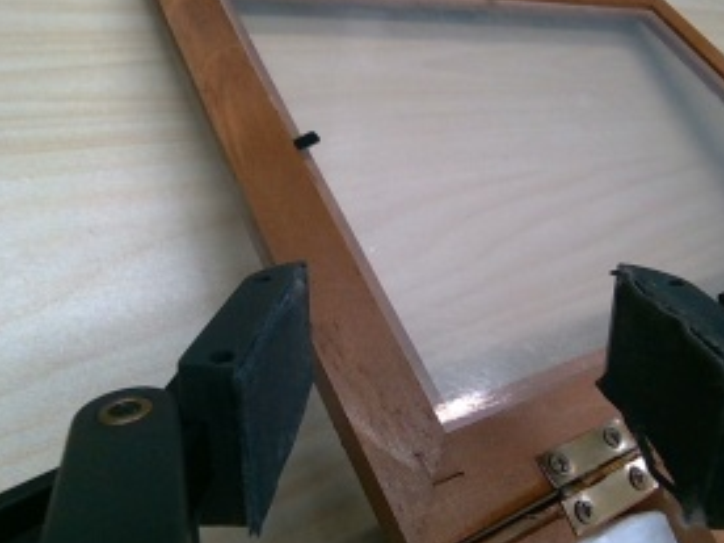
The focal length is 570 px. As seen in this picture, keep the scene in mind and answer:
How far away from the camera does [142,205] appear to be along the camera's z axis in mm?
157

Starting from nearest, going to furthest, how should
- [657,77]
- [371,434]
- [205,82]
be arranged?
[371,434] → [205,82] → [657,77]

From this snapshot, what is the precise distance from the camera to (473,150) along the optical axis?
21.0cm

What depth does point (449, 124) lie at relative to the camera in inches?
8.37

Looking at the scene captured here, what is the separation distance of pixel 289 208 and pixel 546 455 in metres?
0.076

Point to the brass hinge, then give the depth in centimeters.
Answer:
(591, 468), 10.8 centimeters

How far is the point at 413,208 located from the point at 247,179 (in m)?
0.069

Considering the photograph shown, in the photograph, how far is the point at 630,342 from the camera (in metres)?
0.087

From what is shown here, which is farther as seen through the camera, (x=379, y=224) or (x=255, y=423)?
(x=379, y=224)

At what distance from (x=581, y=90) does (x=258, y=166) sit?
182 millimetres

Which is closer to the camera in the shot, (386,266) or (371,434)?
(371,434)

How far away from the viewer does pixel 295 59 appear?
200mm

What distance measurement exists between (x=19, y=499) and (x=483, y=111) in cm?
20.0

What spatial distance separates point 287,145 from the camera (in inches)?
5.62

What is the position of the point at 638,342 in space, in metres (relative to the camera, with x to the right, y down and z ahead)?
(0.043, 0.011, 0.085)

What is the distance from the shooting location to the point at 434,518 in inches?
3.76

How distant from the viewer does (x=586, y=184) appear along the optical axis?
0.738 ft

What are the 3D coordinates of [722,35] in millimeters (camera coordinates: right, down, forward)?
(227, -149, 339)
